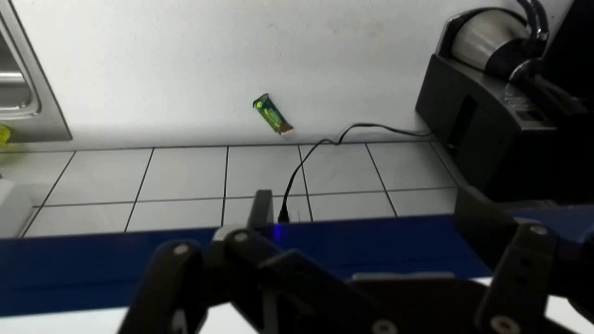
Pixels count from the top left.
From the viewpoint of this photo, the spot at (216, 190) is 83.3cm away.
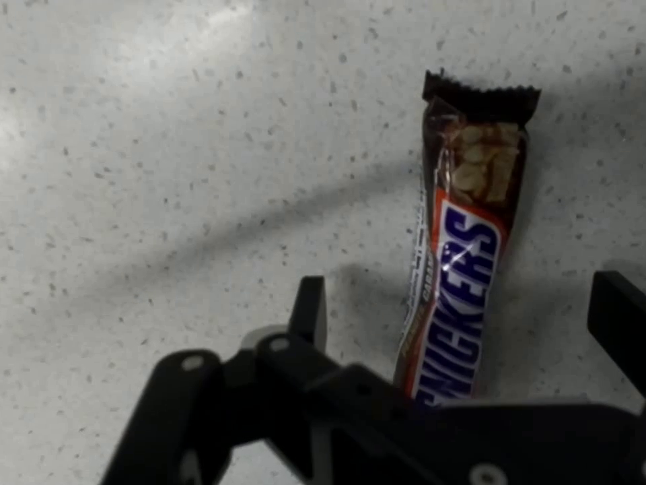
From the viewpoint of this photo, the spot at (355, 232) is 17.3cm away.
